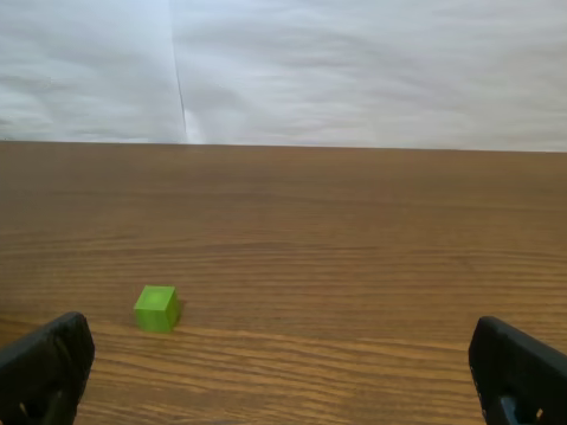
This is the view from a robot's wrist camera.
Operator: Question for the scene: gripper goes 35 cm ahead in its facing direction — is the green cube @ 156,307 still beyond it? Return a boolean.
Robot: False
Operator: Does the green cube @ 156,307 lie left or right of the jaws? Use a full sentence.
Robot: To line up with the green cube @ 156,307, the gripper must shift left.
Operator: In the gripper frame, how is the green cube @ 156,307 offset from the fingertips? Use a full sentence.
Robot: In the end effector's own frame, reaching the green cube @ 156,307 takes a move of 10.0 cm left, 13.4 cm down and 16.0 cm forward.
